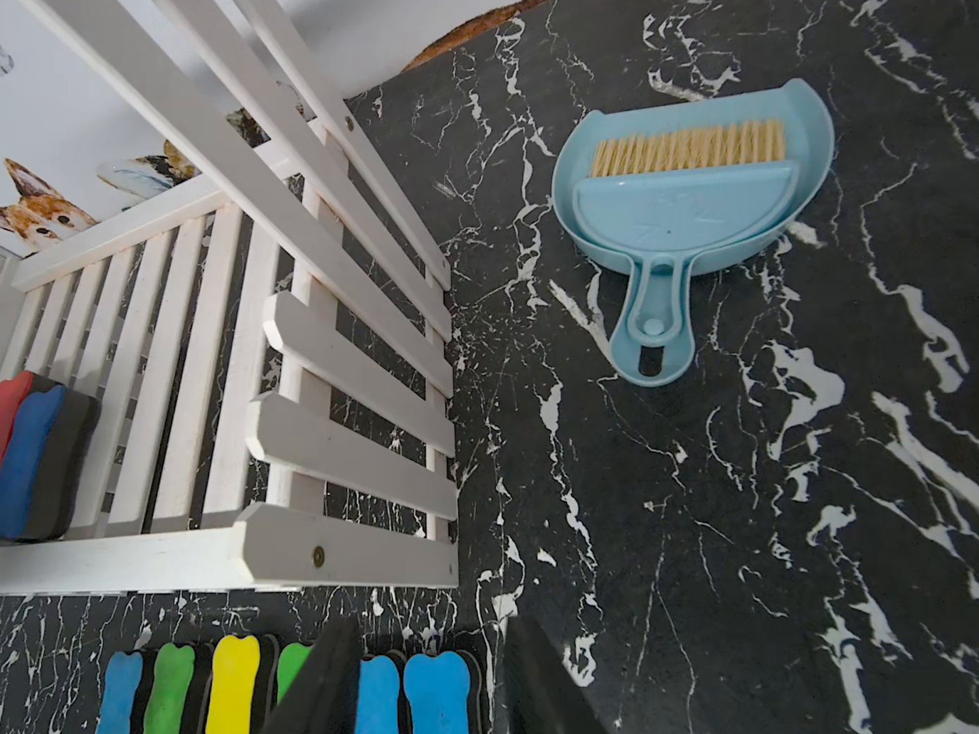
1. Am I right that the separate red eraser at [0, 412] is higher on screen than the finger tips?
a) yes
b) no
a)
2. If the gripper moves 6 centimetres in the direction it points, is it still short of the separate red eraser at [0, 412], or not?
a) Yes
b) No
a)
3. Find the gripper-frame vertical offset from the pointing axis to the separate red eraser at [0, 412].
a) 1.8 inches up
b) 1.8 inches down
b)
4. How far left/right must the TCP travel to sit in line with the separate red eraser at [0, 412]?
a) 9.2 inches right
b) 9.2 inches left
b)
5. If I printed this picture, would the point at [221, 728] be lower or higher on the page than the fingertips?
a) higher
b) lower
b)
